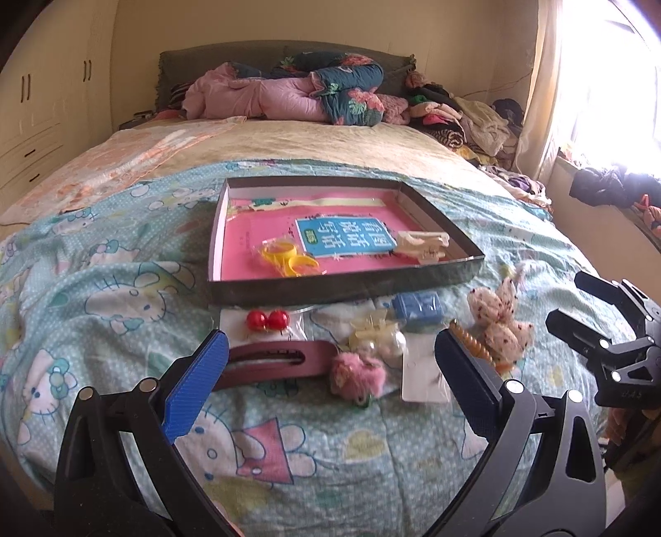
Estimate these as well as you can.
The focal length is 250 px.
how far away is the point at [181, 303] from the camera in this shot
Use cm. Somewhere near 19.8 cm.
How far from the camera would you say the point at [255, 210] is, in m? It's about 0.347 m away.
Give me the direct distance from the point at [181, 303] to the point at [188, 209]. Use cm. About 18.8 cm, straight-line.
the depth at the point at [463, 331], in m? About 0.203 m.
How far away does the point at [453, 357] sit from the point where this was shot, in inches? It's roughly 3.4 in from the lens.
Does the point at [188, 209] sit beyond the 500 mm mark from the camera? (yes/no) no
